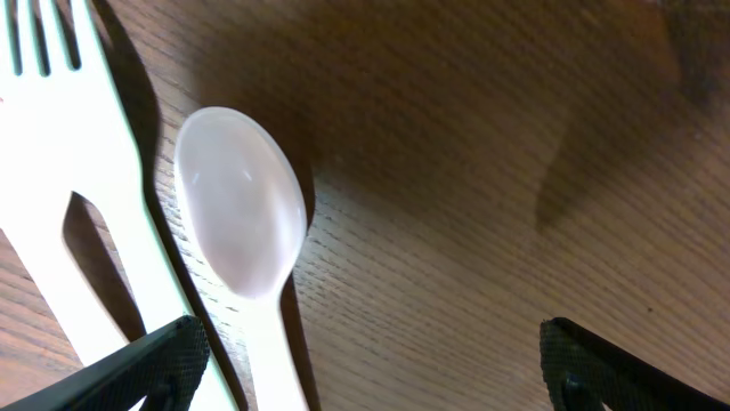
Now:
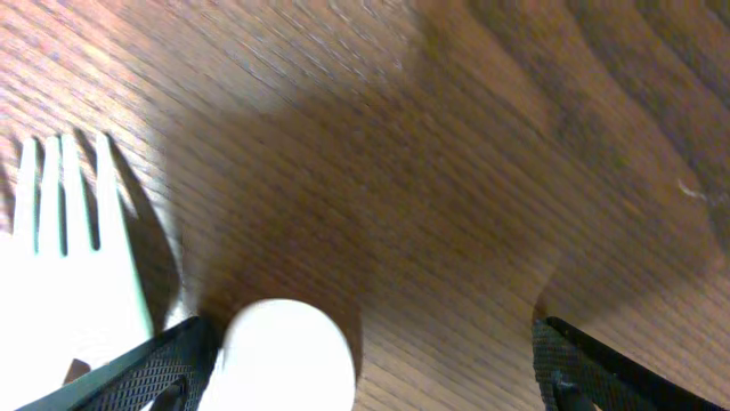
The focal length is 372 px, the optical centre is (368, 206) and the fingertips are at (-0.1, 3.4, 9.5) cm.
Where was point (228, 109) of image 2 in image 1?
out of view
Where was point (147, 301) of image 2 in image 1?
[134, 133]
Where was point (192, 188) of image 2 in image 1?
[165, 15]
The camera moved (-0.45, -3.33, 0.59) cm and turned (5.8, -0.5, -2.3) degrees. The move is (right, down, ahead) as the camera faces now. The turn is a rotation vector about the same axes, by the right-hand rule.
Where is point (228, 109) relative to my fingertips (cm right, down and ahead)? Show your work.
Match in image 1: out of view, so can't triangulate
Estimated depth ≈ 7.8 cm
Right of the camera = (x − centre x) × depth / focal length = (228 − 368) × 7.8 / 372 = -2.9 cm
Down from the camera = (y − centre y) × depth / focal length = (109 − 206) × 7.8 / 372 = -2.0 cm
From the fingertips = (right, down, depth) − fingertips = (-2.9, -2.0, 7.8) − (-0.1, 3.4, 9.5) = (-2.8, -5.4, -1.7) cm
Between the fingers? no
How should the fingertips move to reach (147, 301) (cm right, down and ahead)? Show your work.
Match in image 1: (134, 133)
Lens distortion: small
With the camera's turn undone = (134, 133) rotated by (-5.8, 0.5, 2.3) degrees = (144, 163)
Shift in y = 163 − 301 = -138 px
Pixels from centre = 163 − 206 = -43 px
Depth = (focal length × move down − pixels from centre × move ahead) / shift = (372 × (-3.33) − (-43) × 0.59) / (-138) = (-1238.76 − (-25.37)) / (-138) = -1213.39 / (-138) = 8.8 cm
Right of the camera = (x − centre x) × depth / focal length = (147 − 368) × 8.8 / 372 = -5.2 cm
Down from the camera = (y − centre y) × depth / focal length = (301 − 206) × 8.8 / 372 = 2.2 cm
From the fingertips = (right, down, depth) − fingertips = (-5.2, 2.2, 8.8) − (-0.1, 3.4, 9.5) = (-5.1, -1.2, -0.7) cm
Between the fingers? no
